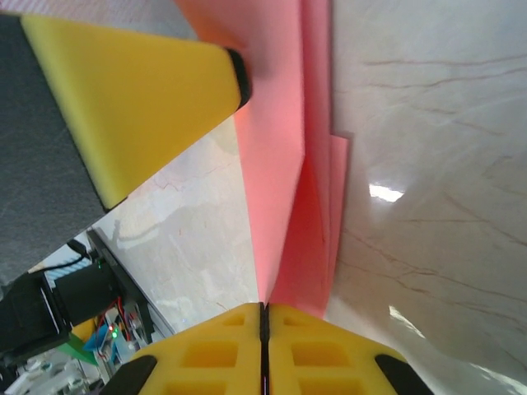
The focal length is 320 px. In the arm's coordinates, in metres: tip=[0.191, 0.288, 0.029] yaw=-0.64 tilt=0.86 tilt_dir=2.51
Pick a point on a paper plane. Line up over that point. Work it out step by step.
Paper plane: at (284, 164)
Going straight down, the gripper lands at: (310, 289)
Gap right in the image ≈ -0.011 m
Gap up in the image ≈ 0.039 m
Image right, in the arm's axes = (cos(yaw), sin(yaw)) = (cos(-0.64), sin(-0.64)) = (0.802, -0.597)
Image up, in the arm's axes = (-sin(yaw), cos(yaw)) = (0.597, 0.802)
Move = gap right × image right + gap up × image up = -0.011 × (0.802, -0.597) + 0.039 × (0.597, 0.802) = (0.014, 0.038) m
New position = tip + move = (0.191, 0.288) + (0.014, 0.038) = (0.205, 0.326) m
Length of the move = √(0.014² + 0.038²) = 0.040 m
Lined up before the move (within 0.02 m)? 0.040 ≥ 0.02, so no
